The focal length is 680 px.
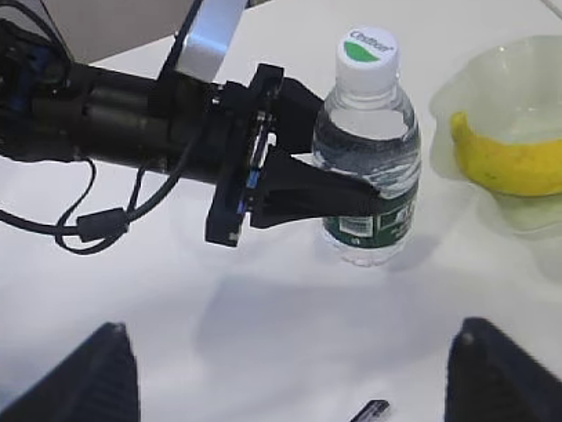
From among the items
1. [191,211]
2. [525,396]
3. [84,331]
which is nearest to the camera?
[525,396]

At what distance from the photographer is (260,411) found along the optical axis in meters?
0.48

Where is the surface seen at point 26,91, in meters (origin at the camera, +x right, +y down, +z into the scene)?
(-0.139, -0.066, 0.376)

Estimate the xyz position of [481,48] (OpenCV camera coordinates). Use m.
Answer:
(0.201, -0.163, 0.677)

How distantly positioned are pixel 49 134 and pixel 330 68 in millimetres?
386

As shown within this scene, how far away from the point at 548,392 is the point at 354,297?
0.44 m

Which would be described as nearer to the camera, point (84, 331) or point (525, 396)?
point (525, 396)

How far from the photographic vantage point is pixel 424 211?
56.4cm

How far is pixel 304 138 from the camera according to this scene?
426mm

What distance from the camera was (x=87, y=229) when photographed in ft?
1.28

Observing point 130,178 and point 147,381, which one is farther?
point 130,178

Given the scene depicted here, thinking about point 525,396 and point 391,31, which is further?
point 391,31

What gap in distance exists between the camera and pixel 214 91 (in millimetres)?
386

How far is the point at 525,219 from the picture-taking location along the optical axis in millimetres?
535

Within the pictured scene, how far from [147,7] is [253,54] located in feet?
2.56

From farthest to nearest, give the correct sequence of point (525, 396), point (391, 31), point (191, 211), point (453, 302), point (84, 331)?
point (391, 31) → point (191, 211) → point (84, 331) → point (453, 302) → point (525, 396)

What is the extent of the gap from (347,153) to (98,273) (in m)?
0.30

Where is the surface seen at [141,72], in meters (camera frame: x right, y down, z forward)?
(-0.159, -0.158, 0.775)

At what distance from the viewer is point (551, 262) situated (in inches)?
20.11

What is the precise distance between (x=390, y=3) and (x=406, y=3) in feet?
0.06

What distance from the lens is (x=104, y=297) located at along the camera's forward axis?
1.895 ft

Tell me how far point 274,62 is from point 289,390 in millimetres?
383

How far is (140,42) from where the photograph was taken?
149.9 cm
